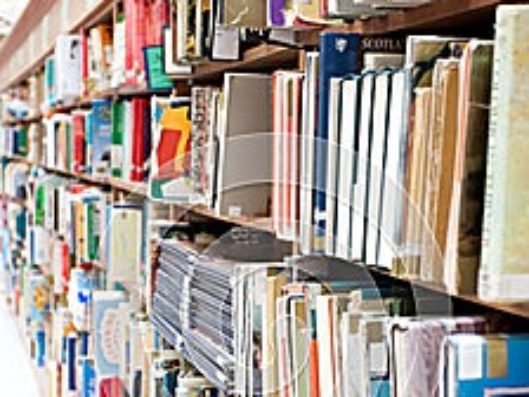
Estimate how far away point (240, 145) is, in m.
2.533
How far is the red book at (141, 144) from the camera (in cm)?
402.7
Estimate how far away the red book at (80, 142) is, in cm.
562.7
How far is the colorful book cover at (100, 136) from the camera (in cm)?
494.1
